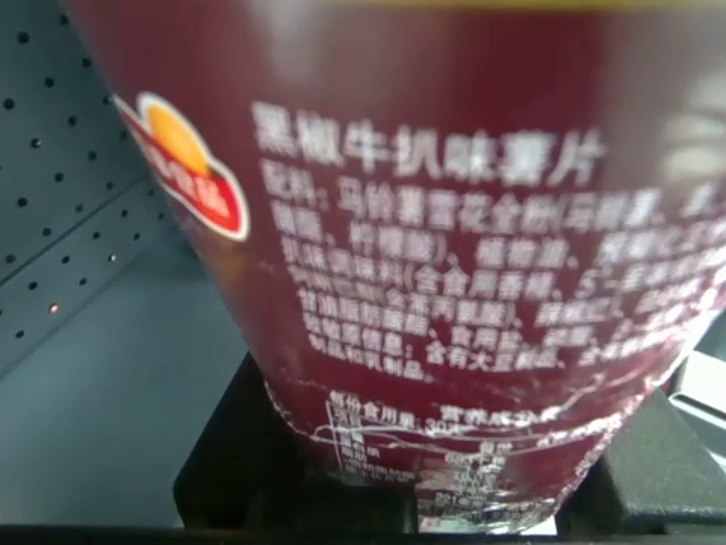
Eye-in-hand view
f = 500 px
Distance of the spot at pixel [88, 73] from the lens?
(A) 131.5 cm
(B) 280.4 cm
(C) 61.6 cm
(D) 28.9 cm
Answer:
D
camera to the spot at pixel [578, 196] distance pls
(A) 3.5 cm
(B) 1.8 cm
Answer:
A
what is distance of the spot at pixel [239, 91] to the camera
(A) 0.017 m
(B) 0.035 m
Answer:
B
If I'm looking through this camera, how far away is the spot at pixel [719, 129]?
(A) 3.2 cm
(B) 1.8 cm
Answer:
A
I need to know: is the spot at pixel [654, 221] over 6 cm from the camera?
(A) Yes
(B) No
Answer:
B
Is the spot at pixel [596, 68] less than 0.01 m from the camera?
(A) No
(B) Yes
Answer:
A
